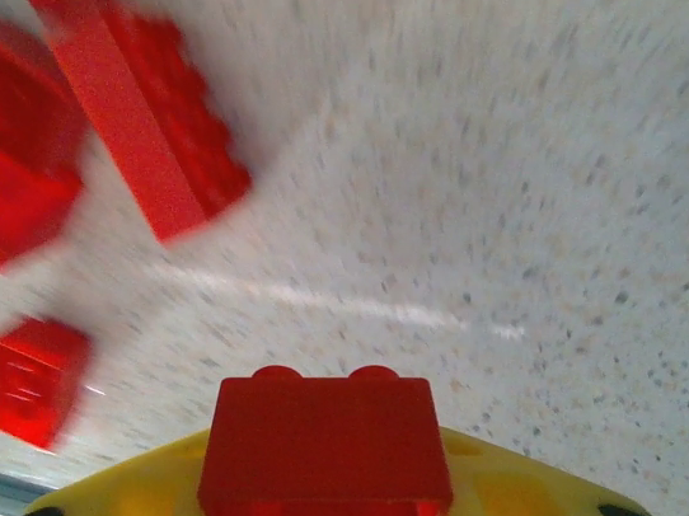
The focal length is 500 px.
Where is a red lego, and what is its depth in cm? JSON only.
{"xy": [324, 469], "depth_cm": 6.3}
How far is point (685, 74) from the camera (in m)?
0.129
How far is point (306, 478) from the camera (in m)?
0.062
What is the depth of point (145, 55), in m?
0.134
